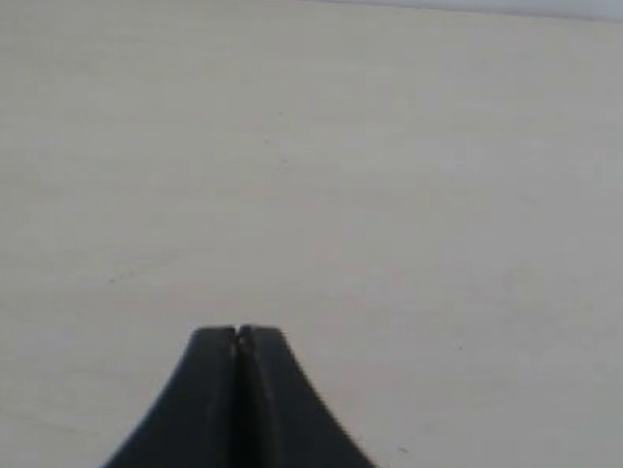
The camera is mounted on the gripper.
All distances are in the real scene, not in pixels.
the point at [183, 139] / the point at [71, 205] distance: 9 cm.
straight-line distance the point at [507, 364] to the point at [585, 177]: 18 cm.
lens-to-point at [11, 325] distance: 34 cm.
